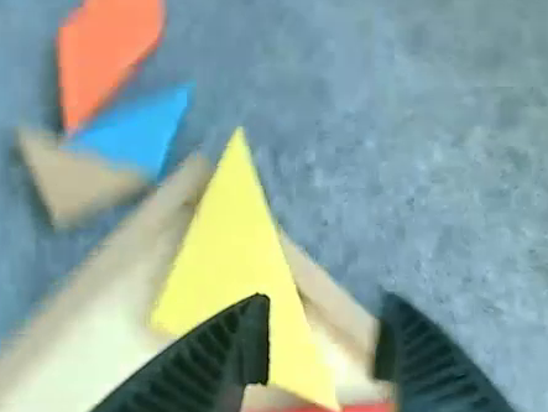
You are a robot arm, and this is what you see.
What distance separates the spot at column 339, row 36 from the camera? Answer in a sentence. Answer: The spot at column 339, row 36 is at a depth of 21.0 cm.
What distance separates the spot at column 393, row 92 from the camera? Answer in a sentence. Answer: The spot at column 393, row 92 is at a depth of 21.0 cm.
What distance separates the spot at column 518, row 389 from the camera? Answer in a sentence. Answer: The spot at column 518, row 389 is at a depth of 19.7 cm.
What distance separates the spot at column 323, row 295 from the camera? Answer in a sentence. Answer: The spot at column 323, row 295 is at a depth of 18.8 cm.
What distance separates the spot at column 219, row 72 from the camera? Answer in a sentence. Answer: The spot at column 219, row 72 is at a depth of 20.4 cm.
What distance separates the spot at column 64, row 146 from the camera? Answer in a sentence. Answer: The spot at column 64, row 146 is at a depth of 18.7 cm.
